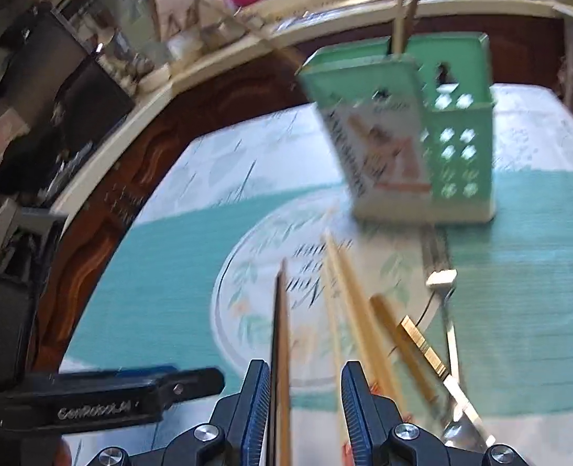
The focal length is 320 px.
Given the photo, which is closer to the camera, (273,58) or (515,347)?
(515,347)

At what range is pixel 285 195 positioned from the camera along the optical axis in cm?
32.6

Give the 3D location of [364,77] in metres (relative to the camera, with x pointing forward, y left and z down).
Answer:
(0.179, -0.045, -0.097)

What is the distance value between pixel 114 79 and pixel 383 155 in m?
0.841

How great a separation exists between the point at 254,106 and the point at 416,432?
872 mm

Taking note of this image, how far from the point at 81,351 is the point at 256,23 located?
3.917 ft

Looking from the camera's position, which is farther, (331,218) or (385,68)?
(331,218)

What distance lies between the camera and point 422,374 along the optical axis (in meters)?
0.157

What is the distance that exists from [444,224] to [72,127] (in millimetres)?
913

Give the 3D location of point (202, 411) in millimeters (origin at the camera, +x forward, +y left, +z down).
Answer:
(192, 59, 119)

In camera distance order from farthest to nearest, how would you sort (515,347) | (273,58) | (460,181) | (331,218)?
(273,58), (331,218), (460,181), (515,347)

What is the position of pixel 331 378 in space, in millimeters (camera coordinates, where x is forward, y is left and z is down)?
(178, -27, 86)

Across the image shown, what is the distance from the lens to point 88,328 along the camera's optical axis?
0.315 meters

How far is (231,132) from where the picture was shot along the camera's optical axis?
1.687ft

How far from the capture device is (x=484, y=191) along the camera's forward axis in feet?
0.674

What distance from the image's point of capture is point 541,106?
29.8 cm

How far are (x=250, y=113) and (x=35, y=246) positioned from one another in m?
0.807

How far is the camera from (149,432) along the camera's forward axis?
0.641 ft

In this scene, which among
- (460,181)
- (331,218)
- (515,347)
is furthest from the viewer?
(331,218)

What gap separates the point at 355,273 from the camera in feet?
0.743

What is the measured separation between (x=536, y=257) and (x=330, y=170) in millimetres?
213

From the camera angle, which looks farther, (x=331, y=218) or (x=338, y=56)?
(x=331, y=218)

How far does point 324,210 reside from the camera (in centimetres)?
28.7
